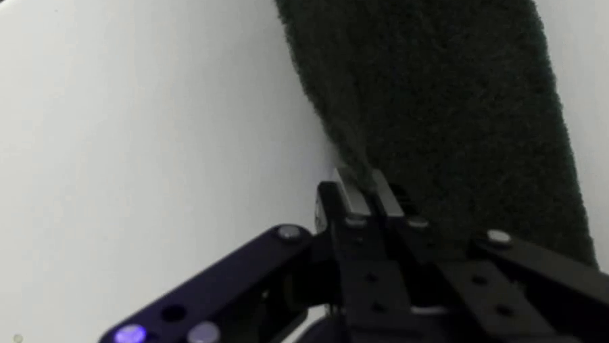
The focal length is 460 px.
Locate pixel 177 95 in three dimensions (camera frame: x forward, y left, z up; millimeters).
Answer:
(194, 55, 33)

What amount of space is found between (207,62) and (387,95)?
0.076 meters

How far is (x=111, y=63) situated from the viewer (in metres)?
0.192

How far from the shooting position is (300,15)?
6.45 inches

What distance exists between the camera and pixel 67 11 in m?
0.189

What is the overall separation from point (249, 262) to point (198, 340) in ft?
0.089

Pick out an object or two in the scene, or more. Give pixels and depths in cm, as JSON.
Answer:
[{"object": "white counter", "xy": [96, 150], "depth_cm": 19.6}, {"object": "dark towel", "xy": [449, 70], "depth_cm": 18.7}]

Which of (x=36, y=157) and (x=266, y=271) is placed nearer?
(x=266, y=271)

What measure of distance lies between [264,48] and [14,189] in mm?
129

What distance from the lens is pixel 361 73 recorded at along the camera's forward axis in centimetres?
18.1

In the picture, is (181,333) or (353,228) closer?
(181,333)

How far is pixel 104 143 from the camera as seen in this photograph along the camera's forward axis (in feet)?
0.641

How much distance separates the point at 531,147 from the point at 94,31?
0.607ft

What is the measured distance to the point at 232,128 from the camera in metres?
0.196

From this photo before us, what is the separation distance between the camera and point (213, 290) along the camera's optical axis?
0.321 feet

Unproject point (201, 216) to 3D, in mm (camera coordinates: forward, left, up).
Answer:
(200, 46, -20)

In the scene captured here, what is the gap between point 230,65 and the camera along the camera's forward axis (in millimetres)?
193

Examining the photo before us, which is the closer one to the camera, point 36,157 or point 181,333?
point 181,333
